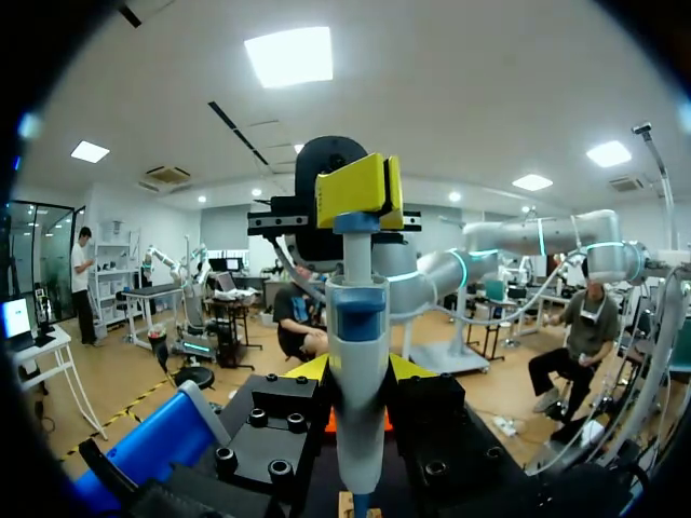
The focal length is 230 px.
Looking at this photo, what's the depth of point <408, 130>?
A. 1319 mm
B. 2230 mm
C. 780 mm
B
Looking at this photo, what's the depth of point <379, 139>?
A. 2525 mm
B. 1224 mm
A
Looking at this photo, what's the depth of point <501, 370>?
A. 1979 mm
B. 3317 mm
A
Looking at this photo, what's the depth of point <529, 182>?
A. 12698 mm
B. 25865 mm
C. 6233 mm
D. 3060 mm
D
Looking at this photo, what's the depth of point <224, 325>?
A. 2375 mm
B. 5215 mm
A
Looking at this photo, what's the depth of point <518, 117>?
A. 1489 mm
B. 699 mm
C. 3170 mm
A
